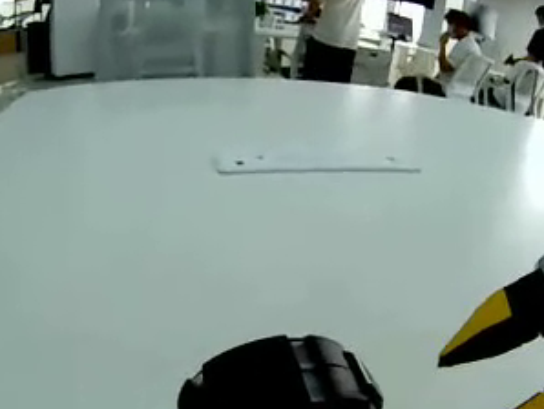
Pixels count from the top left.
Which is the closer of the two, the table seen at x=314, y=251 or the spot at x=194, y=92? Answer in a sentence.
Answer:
Between the table seen at x=314, y=251 and the spot at x=194, y=92, the lens is nearest to the table seen at x=314, y=251.
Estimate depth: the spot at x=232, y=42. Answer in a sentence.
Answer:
The spot at x=232, y=42 has a depth from the camera of 107.9cm.
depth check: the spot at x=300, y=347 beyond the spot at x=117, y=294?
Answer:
No
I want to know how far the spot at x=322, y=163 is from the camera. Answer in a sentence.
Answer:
The spot at x=322, y=163 has a depth from the camera of 51.9cm.
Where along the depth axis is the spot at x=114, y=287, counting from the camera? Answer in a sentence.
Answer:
In camera coordinates, the spot at x=114, y=287 has a depth of 27.5cm.
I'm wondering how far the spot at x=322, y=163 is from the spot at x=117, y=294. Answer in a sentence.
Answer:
The estimated distance from the spot at x=322, y=163 to the spot at x=117, y=294 is 33.2cm.
